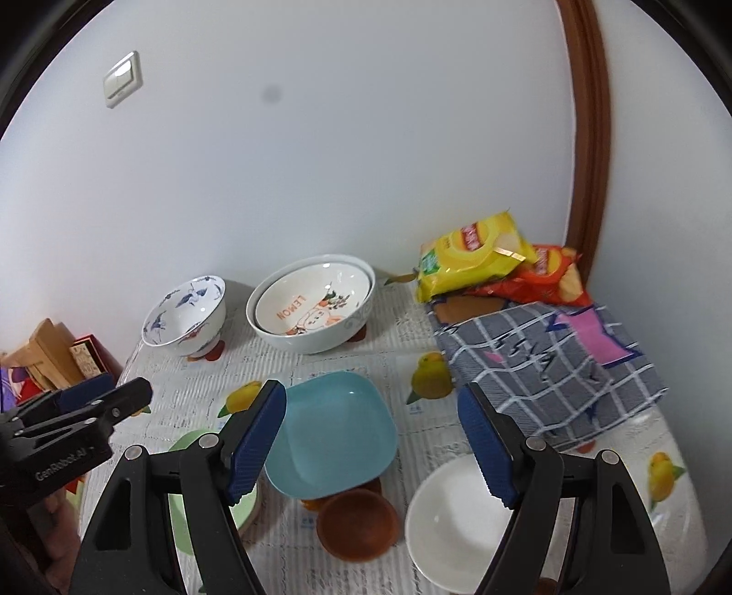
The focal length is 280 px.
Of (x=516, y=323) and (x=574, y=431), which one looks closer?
(x=574, y=431)

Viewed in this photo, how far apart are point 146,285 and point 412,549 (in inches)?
25.70

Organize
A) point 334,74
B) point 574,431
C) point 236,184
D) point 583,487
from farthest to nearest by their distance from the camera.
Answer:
point 236,184
point 334,74
point 574,431
point 583,487

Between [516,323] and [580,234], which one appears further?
[580,234]

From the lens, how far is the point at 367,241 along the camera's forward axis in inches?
18.90

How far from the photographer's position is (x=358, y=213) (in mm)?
448

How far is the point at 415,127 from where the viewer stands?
0.363 m

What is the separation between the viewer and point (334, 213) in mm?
444

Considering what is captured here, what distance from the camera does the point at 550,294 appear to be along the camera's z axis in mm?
348

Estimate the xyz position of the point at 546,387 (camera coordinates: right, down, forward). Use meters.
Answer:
(0.193, 0.083, 0.261)

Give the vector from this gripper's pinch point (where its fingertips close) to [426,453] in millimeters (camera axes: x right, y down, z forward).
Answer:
(55, 110, 134)

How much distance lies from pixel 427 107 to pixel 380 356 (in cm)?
37.8

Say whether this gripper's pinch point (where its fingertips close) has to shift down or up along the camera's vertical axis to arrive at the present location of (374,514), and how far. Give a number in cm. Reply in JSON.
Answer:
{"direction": "down", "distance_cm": 14.2}

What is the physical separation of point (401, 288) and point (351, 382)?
8.47 inches

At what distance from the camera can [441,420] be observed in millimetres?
290

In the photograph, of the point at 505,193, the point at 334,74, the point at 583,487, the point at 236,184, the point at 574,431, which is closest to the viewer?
the point at 583,487

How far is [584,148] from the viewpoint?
345mm

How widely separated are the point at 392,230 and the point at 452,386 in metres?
0.280

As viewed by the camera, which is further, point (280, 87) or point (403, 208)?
point (403, 208)

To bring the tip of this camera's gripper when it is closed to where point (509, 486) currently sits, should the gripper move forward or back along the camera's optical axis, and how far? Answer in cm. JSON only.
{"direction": "back", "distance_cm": 7.0}

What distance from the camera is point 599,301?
461 millimetres

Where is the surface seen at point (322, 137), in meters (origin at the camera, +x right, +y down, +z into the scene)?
(-0.074, -0.262, 0.363)

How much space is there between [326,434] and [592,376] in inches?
12.55

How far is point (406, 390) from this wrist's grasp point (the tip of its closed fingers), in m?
0.212

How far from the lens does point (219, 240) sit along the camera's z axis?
44.3 centimetres

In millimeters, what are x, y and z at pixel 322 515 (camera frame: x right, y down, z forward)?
(-43, 180, 201)

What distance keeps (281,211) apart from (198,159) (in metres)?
0.176
